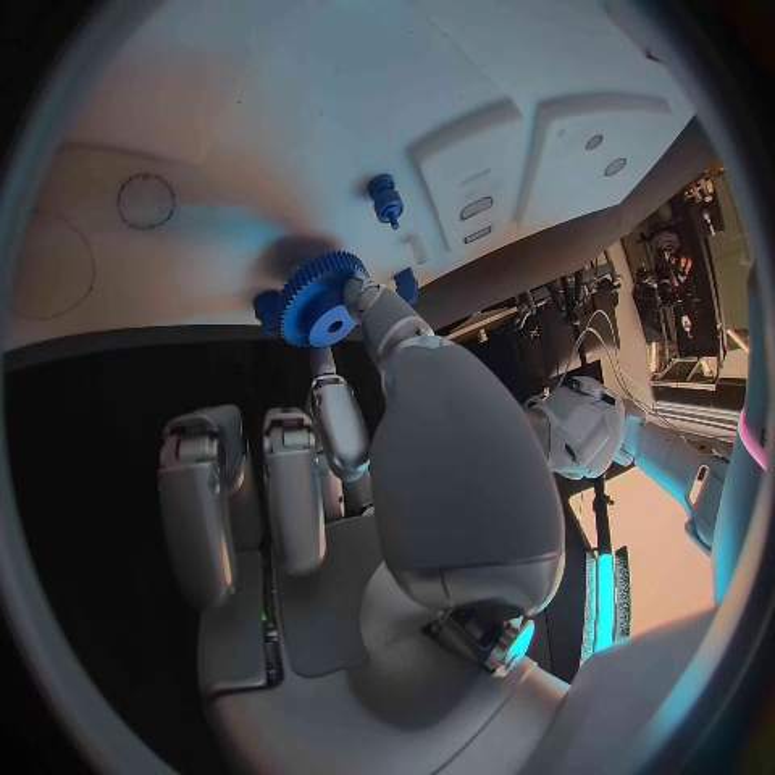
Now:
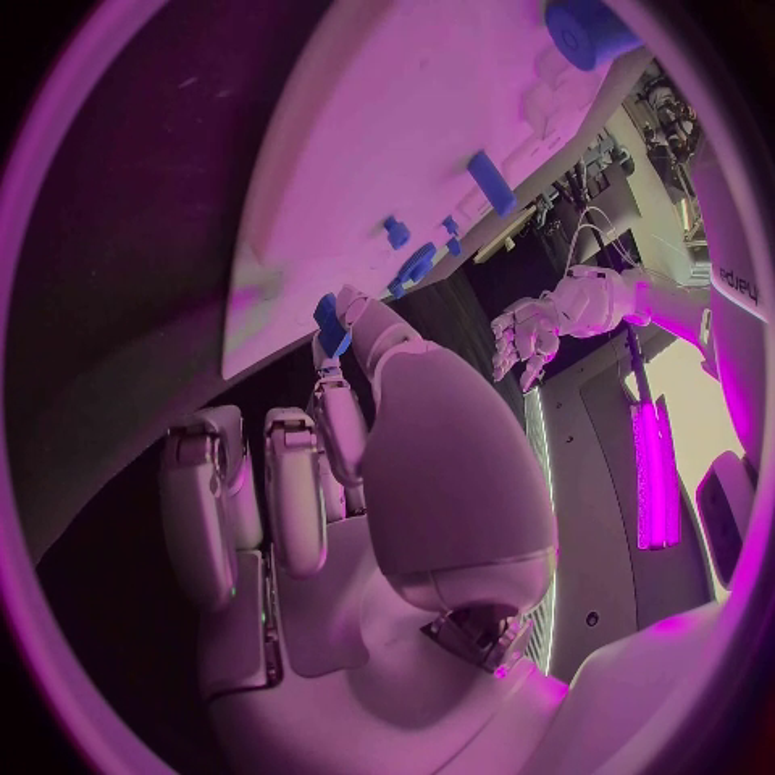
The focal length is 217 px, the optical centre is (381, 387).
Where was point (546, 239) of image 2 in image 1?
[518, 346]
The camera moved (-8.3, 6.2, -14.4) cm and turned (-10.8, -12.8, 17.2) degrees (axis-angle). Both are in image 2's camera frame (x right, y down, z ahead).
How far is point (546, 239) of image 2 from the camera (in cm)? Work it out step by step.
Same point in image 1: (518, 346)
Lens distortion: too large to triangulate
Estimated depth ≈ 170.0 cm
